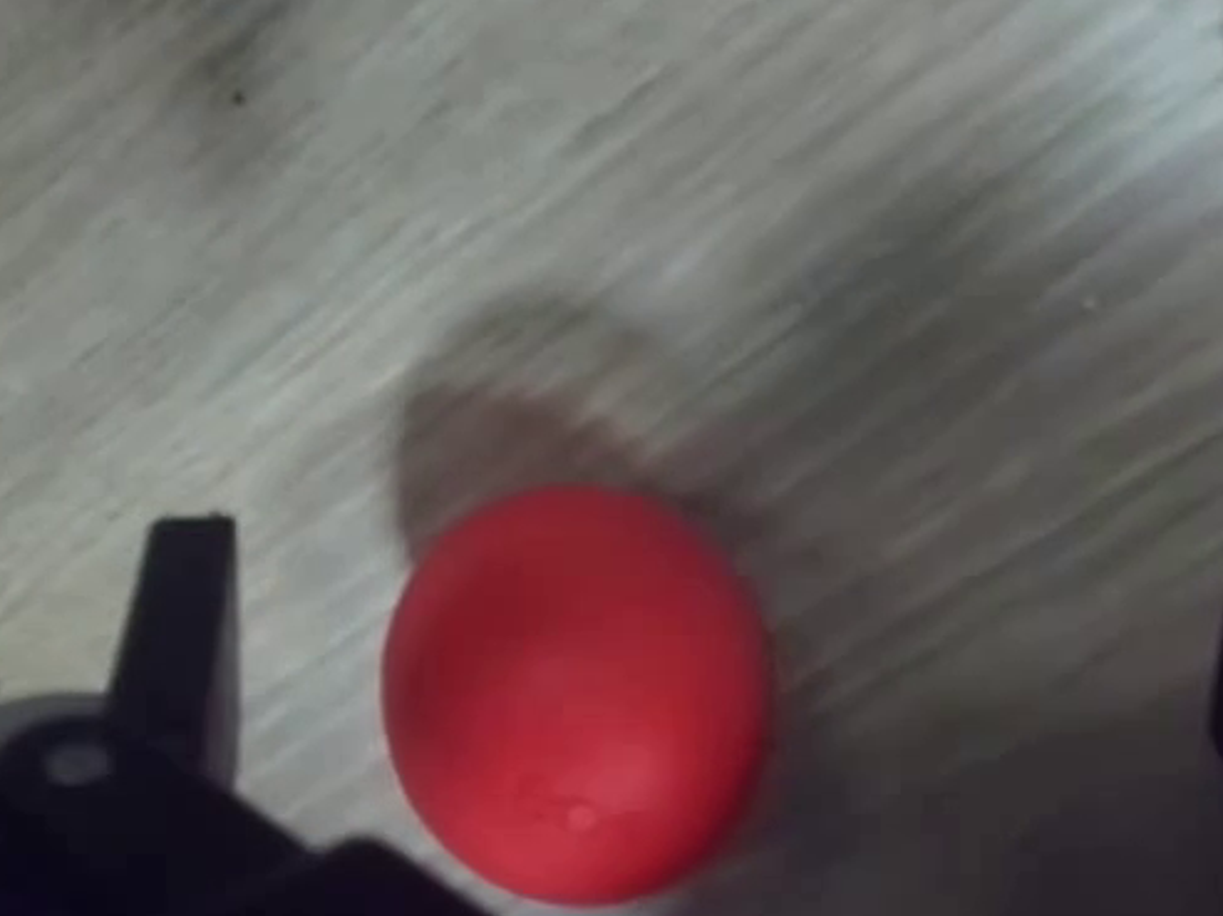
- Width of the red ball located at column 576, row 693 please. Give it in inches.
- Just about 1.5 inches.
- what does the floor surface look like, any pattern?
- It's greyish with blurry diagonal streaks running across it.
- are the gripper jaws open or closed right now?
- Open, spread wide apart
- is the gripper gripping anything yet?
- No, it isn't gripping anything; there's a visible gap between the left finger and the red ball.
